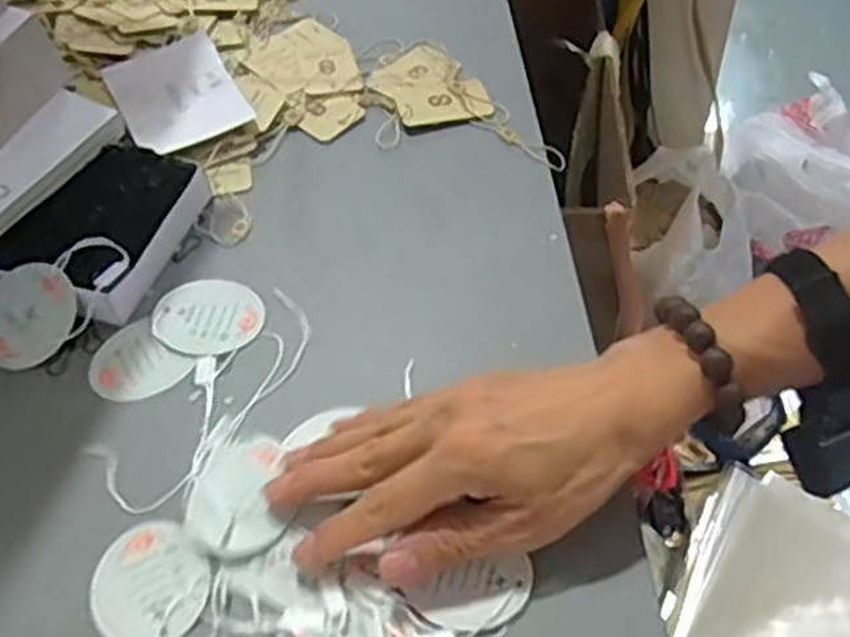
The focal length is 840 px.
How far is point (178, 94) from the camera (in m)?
0.555
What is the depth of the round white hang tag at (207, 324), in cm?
46.5
